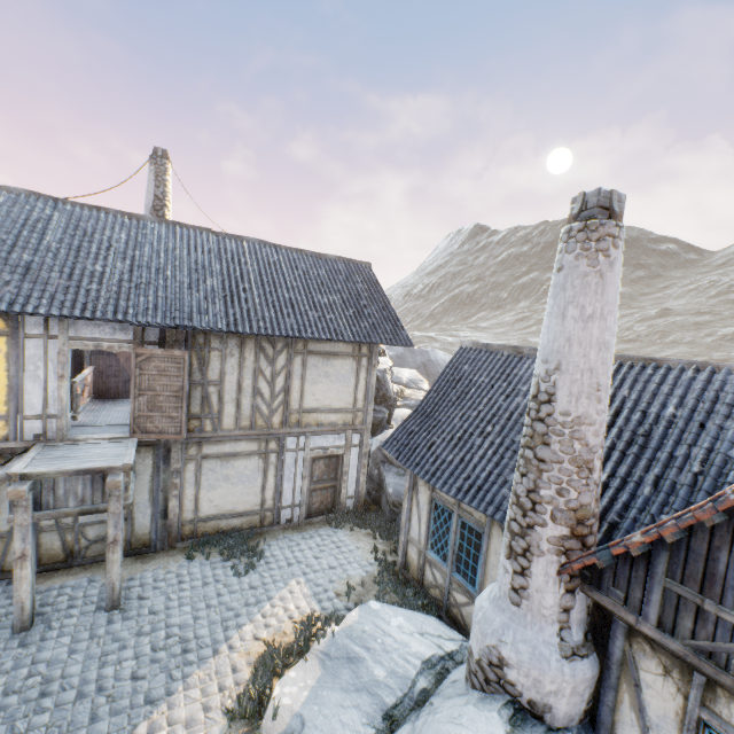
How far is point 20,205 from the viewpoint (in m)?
9.21

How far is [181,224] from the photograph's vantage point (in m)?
11.3

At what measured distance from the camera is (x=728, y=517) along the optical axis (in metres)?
3.55

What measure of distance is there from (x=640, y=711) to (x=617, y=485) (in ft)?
8.66

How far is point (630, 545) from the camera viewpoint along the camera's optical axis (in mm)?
4000

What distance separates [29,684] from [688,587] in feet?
30.9

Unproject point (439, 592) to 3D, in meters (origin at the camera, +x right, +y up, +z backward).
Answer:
(1.63, -5.03, -8.20)

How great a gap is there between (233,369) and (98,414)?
15.6ft

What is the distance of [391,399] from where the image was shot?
1648cm

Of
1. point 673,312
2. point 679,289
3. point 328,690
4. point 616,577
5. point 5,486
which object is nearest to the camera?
point 616,577

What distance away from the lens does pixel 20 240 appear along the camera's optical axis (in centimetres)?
840

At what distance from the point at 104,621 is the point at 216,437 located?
4215mm

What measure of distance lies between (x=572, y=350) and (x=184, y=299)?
8.59 metres

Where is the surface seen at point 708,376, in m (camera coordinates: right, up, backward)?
(5.37, -0.15, -5.78)

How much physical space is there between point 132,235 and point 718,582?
43.4ft

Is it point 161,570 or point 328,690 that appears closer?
point 328,690

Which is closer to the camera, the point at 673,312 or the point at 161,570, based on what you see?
the point at 161,570

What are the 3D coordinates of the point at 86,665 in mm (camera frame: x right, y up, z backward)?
(-4802, -5117, -6285)

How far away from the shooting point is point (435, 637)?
716 centimetres

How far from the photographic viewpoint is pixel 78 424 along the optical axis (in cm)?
983

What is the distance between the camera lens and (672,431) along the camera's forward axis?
18.4 ft

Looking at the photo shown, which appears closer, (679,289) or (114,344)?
(114,344)

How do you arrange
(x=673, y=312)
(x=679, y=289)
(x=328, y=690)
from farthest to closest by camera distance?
1. (x=679, y=289)
2. (x=673, y=312)
3. (x=328, y=690)
